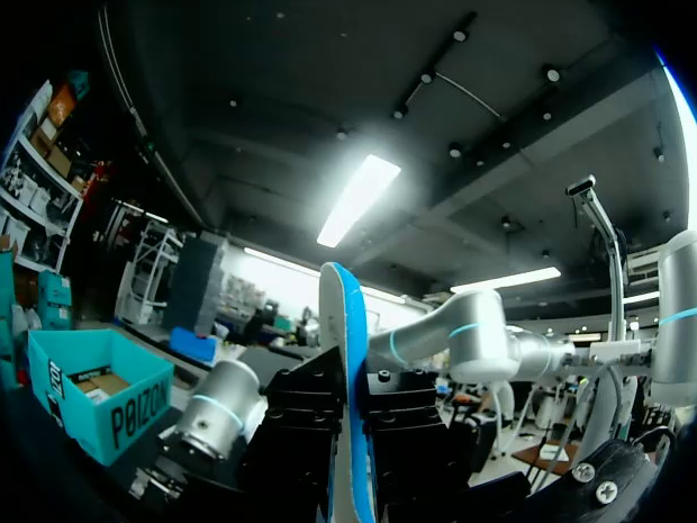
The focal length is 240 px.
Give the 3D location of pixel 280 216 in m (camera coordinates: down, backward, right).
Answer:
(-0.738, -3.741, -1.113)

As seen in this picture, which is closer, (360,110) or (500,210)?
(360,110)

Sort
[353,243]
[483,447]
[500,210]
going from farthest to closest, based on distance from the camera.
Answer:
1. [353,243]
2. [500,210]
3. [483,447]

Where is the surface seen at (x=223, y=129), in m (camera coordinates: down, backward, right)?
(-1.518, -2.151, -1.442)

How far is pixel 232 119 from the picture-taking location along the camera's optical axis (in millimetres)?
1998

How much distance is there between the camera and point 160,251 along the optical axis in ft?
10.112

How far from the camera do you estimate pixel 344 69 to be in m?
1.335

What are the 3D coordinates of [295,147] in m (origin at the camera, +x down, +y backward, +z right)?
(-1.211, -2.287, -0.570)

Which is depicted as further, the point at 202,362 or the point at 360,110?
the point at 360,110

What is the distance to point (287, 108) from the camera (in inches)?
71.23

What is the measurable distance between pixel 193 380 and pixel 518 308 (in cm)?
611.8

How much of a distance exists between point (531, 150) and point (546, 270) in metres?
2.131

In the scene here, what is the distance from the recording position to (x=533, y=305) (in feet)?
14.155

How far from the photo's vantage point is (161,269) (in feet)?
10.451

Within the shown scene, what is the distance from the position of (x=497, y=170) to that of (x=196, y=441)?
209.4cm

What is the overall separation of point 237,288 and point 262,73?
4108 mm

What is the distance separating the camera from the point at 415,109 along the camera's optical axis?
153.2 centimetres

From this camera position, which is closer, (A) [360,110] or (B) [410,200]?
(A) [360,110]

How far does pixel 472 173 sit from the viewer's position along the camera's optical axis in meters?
1.738

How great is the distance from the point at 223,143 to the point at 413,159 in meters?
2.194

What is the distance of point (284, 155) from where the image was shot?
236.6cm

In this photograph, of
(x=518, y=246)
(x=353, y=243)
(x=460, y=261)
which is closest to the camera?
(x=518, y=246)

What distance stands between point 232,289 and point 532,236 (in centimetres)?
531.6
